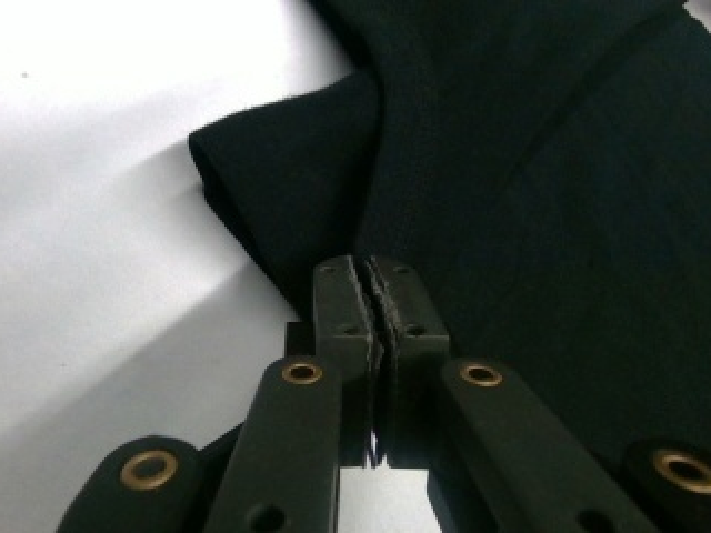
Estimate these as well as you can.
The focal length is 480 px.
Prompt: camera to the surface at (261, 223) longer than camera to the surface at (494, 329)? Answer yes or no.
Response: no

Prompt: For this image, determine the depth of the surface at (449, 207).
Response: 16.1 cm

Prompt: How far is the surface at (178, 223) from where the picture was taken?
Response: 11.6 cm

Prompt: please estimate depth for the surface at (358, 87)
Response: 15.1 cm

Prompt: How far off is the surface at (356, 374) from whoever took this picture?
Response: 7.6 cm

Prompt: What's the depth to the surface at (154, 249)?
Response: 11.1 cm

